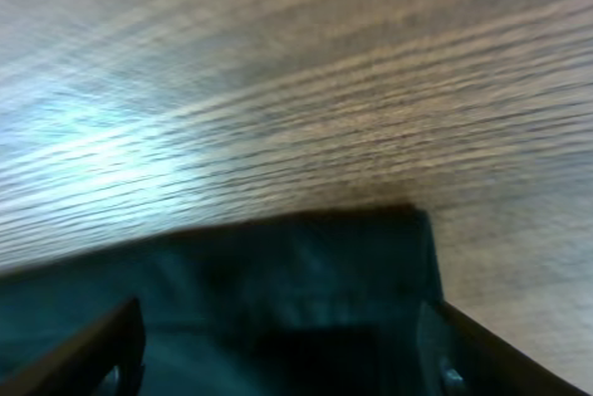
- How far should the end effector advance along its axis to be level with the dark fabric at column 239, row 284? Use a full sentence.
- The forward offset of the dark fabric from the gripper's fingertips along the approach axis is 20mm.
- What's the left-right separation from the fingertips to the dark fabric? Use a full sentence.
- The lateral offset of the dark fabric from the gripper fingertips is 14mm to the left.
